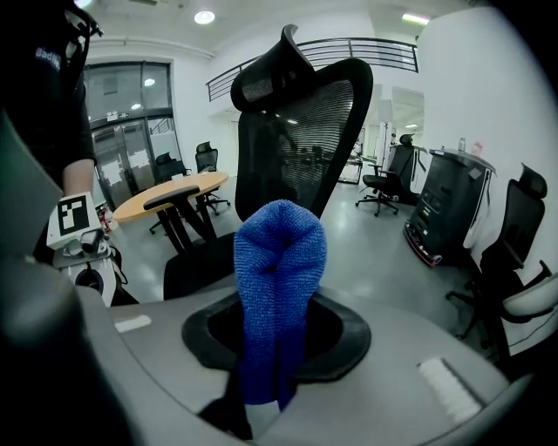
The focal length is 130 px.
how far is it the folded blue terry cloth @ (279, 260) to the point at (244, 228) I'd say 3.1 cm.
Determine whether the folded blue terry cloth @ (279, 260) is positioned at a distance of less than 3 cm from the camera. No.
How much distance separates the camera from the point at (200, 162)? About 203.7 cm.
